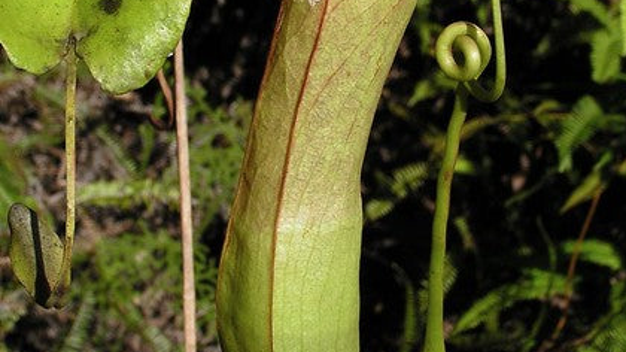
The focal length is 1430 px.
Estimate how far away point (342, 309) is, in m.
0.32
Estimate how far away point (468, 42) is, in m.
0.32
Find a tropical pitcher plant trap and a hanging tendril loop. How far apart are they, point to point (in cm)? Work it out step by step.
Tropical pitcher plant trap: at (325, 148), depth ≈ 31.1 cm
Hanging tendril loop: at (465, 57), depth ≈ 31.9 cm
Gap across the image ≈ 3.7 cm
Depth gap = 31.9 - 31.1 = 0.8 cm
Straight-line distance = √(gap across the image² + depth gap²) = √(3.7² + 0.8²) = 3.8 cm
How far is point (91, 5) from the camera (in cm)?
27.8
